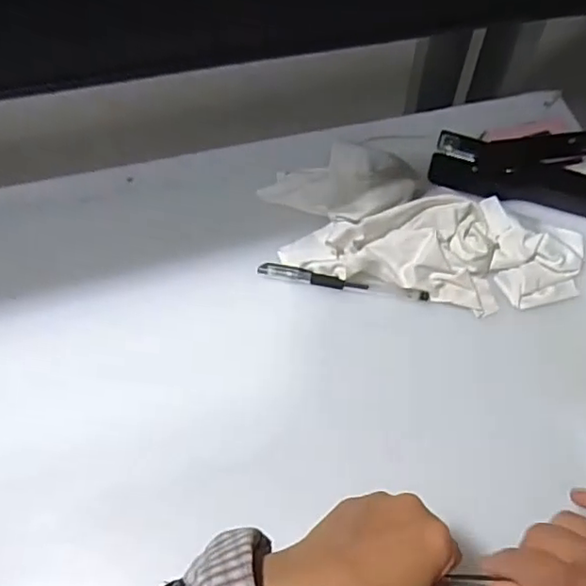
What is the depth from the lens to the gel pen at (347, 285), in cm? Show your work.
Opposite edges: (258, 267), (429, 300)
Actual size across the line of sight ~ 15.3 cm
Size in pixels = sqrt((429 - 258)**2 + (300 - 267)**2) = 174 px
Focal length ~ 600 px
Distance = focal length * actual size / size in pixels = 600 * 15.3 / 174 = 52.8 cm
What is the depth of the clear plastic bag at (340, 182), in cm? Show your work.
Opposite edges: (267, 202), (395, 154)
Actual size across the line of sight ~ 12.4 cm
Size in pixels = sqrt((395 - 267)**2 + (202 - 154)**2) = 137 px
Distance = focal length * actual size / size in pixels = 600 * 12.4 / 137 = 54.3 cm
